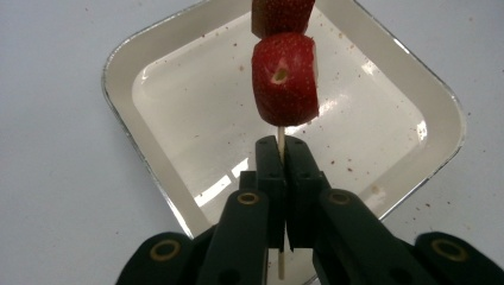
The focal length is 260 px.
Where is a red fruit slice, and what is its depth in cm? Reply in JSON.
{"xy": [284, 63], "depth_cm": 7.6}
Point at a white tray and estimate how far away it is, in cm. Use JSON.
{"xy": [384, 137], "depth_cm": 14.3}
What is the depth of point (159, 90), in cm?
14.7
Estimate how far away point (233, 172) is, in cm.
13.2
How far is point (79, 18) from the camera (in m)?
0.165
